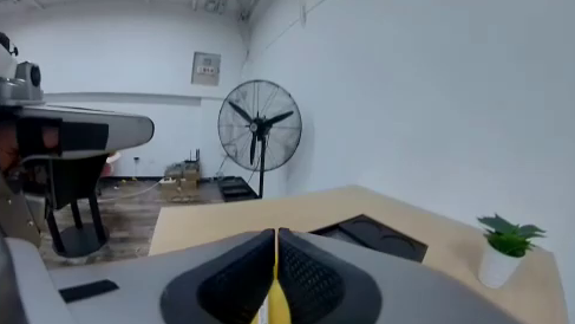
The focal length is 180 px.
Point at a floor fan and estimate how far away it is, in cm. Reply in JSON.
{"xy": [260, 118], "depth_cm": 145.9}
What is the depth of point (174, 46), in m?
2.388
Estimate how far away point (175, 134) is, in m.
2.621
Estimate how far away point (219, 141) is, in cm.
293.0
